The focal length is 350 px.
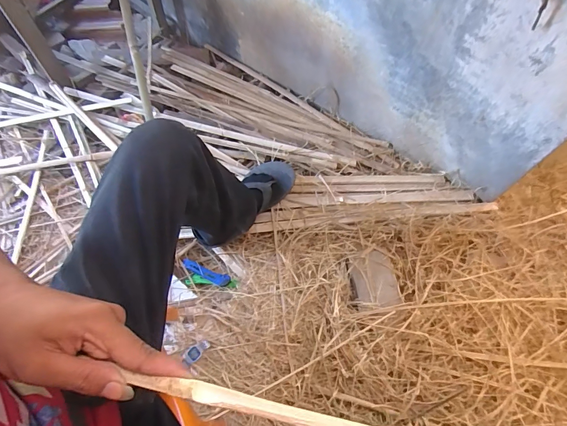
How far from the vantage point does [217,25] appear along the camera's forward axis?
1.15 m

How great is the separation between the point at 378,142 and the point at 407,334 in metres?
0.53

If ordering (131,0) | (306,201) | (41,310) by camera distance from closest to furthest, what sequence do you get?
(41,310) → (306,201) → (131,0)

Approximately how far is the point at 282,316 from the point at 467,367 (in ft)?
1.31

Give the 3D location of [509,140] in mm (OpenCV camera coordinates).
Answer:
(498, -158, 766)

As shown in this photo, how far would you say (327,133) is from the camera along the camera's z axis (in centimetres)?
102.3

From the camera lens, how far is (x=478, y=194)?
0.93 meters

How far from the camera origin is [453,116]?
81.9 cm

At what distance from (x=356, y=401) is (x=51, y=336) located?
0.66 m

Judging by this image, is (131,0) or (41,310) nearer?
(41,310)

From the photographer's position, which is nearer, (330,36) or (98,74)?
(330,36)

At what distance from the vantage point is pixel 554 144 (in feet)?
2.32

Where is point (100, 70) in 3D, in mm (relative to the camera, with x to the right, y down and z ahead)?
(-586, -457, 1115)

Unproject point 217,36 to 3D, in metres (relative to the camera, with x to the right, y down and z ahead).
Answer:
(-0.228, -0.607, 1.198)

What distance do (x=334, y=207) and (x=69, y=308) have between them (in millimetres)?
745

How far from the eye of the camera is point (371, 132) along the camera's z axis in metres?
1.01

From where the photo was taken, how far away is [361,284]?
834 millimetres

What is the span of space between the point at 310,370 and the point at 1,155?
1.08 metres

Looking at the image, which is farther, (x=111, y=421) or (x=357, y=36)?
(x=357, y=36)

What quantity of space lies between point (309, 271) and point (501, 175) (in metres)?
0.52

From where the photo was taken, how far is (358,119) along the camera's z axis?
39.89 inches

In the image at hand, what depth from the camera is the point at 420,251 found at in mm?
858

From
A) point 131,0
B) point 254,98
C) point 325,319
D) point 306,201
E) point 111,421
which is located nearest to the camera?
point 111,421
